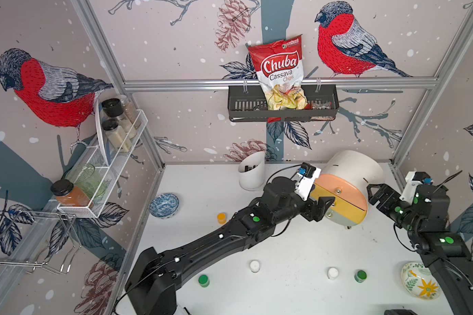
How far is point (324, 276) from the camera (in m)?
0.87
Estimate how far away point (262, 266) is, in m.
0.89
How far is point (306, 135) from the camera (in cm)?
118.2
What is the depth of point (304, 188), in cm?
63.0
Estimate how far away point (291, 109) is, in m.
0.88
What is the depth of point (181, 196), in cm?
109.1
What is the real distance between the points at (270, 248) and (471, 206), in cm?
69.9
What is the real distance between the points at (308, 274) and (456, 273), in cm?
48.3
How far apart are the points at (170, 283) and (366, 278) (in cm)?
67.8
